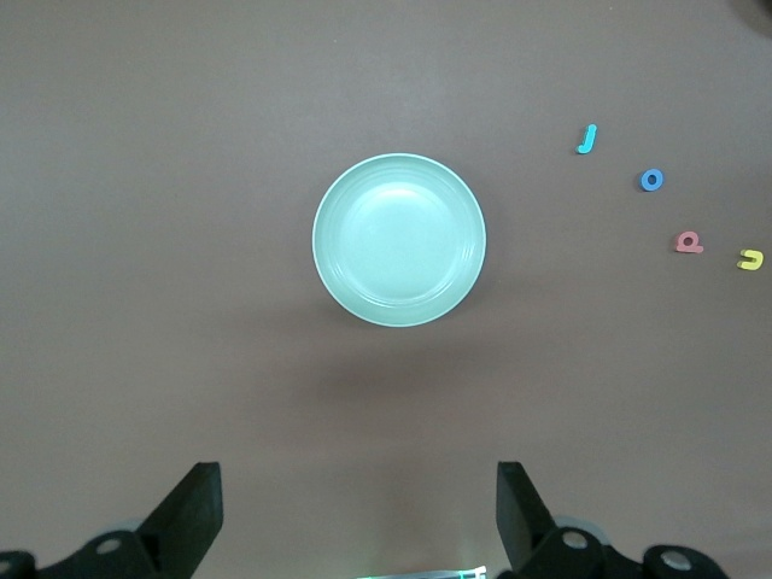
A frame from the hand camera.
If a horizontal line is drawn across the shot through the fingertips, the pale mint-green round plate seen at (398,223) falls above it.
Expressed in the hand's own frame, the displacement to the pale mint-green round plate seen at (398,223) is 2.0 cm to the right, 11.1 cm up and 39.3 cm forward.
